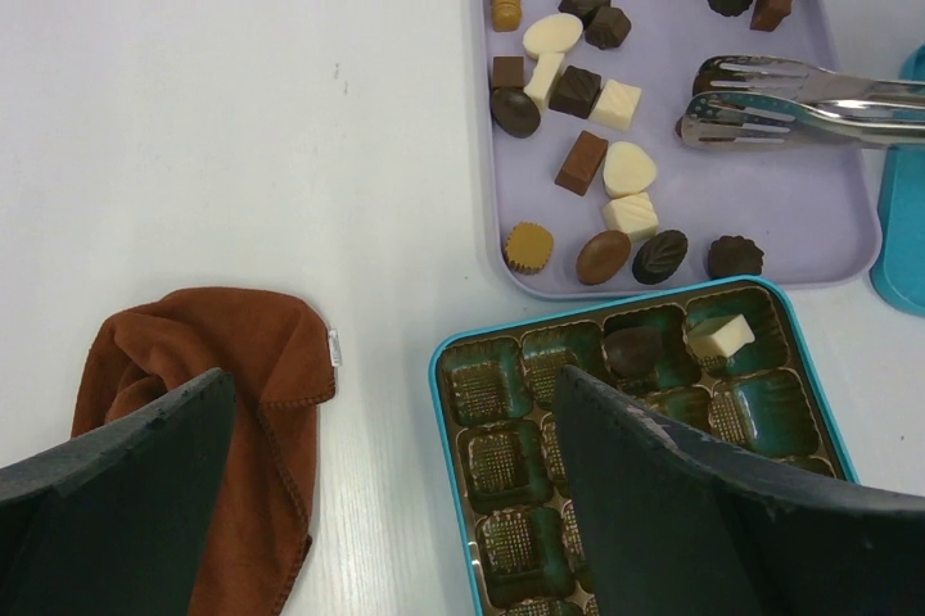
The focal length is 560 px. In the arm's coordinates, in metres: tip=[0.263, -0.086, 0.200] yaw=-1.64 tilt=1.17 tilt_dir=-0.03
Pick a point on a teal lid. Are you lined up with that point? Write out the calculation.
Teal lid: pixel (902, 272)
Where the gripper would land, going straight down: (429, 429)
Gap right in the picture ≈ 0.277 m
Gap up in the picture ≈ 0.083 m
Picture right, in the arm's axes = (cos(yaw), sin(yaw)) = (cos(-1.64), sin(-1.64)) = (-0.069, -0.998)
Picture up, in the arm's axes = (-sin(yaw), cos(yaw)) = (0.998, -0.069)
Move = gap right × picture right + gap up × picture up = 0.277 × (-0.069, -0.998) + 0.083 × (0.998, -0.069) = (0.064, -0.282) m
Target = tip + move = (0.263, -0.086) + (0.064, -0.282) = (0.327, -0.368) m
Distance to move = √(0.064² + (-0.282)²) = 0.289 m
Lined up (within 0.02 m)? 0.289 ≥ 0.02, so no
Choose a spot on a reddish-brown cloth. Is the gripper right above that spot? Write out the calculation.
Reddish-brown cloth: pixel (248, 333)
Where the gripper would land, going straight down: (429, 429)
Gap right in the picture ≈ -0.111 m
Gap up in the picture ≈ 0.060 m
Picture right, in the arm's axes = (cos(yaw), sin(yaw)) = (cos(-1.64), sin(-1.64)) = (-0.069, -0.998)
Picture up, in the arm's axes = (-sin(yaw), cos(yaw)) = (0.998, -0.069)
Move = gap right × picture right + gap up × picture up = -0.111 × (-0.069, -0.998) + 0.060 × (0.998, -0.069) = (0.068, 0.107) m
Target = tip + move = (0.263, -0.086) + (0.068, 0.107) = (0.331, 0.021) m
Distance to move = √(0.068² + 0.107²) = 0.127 m
Lined up (within 0.02 m)? 0.127 ≥ 0.02, so no
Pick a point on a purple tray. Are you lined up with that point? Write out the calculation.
Purple tray: pixel (781, 198)
Where the gripper would land, going straight down: (429, 429)
Gap right in the picture ≈ 0.220 m
Gap up in the picture ≈ 0.134 m
Picture right, in the arm's axes = (cos(yaw), sin(yaw)) = (cos(-1.64), sin(-1.64)) = (-0.069, -0.998)
Picture up, in the arm's axes = (-sin(yaw), cos(yaw)) = (0.998, -0.069)
Move = gap right × picture right + gap up × picture up = 0.220 × (-0.069, -0.998) + 0.134 × (0.998, -0.069) = (0.119, -0.229) m
Target = tip + move = (0.263, -0.086) + (0.119, -0.229) = (0.382, -0.315) m
Distance to move = √(0.119² + (-0.229)²) = 0.258 m
Lined up (within 0.02 m)? 0.258 ≥ 0.02, so no
